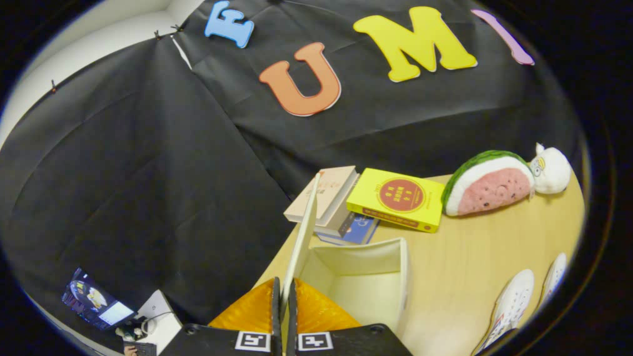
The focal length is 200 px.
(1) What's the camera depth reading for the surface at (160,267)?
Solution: 63.2 cm
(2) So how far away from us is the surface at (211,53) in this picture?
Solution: 76.2 cm
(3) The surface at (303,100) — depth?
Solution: 80.9 cm
